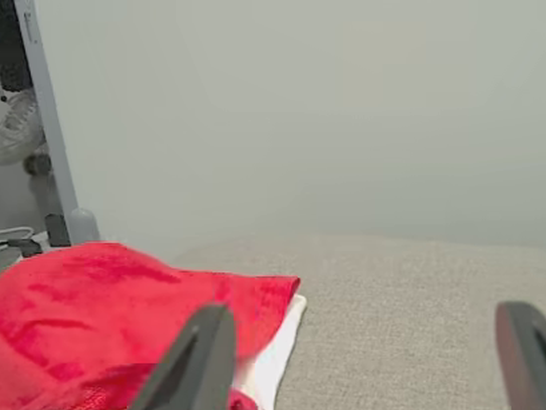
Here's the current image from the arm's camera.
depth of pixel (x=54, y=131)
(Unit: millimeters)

about 962 millimeters

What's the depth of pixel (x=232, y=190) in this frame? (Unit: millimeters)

about 906 millimeters

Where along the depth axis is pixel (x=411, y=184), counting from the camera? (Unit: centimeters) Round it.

about 81 centimeters

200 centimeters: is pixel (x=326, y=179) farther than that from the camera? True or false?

false

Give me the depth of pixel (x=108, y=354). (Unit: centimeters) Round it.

about 35 centimeters

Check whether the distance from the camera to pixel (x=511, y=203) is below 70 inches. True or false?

true

